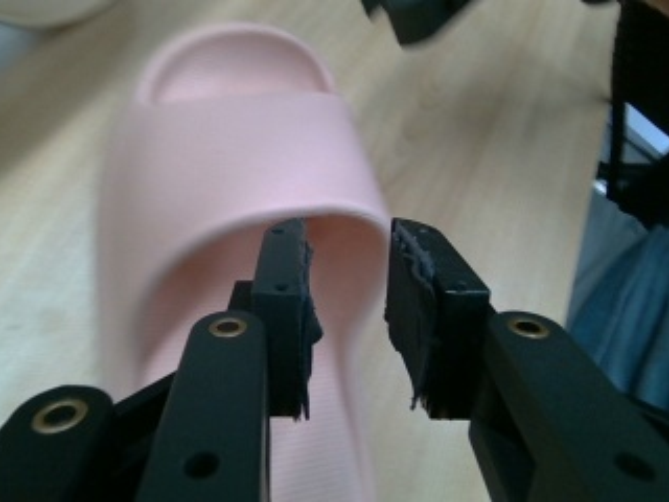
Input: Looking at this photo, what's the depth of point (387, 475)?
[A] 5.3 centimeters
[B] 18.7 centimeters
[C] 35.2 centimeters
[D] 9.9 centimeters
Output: B
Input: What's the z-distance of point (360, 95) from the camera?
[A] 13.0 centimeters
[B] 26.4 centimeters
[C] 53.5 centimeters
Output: B
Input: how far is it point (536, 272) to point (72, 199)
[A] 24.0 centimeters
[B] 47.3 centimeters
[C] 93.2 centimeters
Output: A
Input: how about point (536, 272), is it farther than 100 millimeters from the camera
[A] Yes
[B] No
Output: A
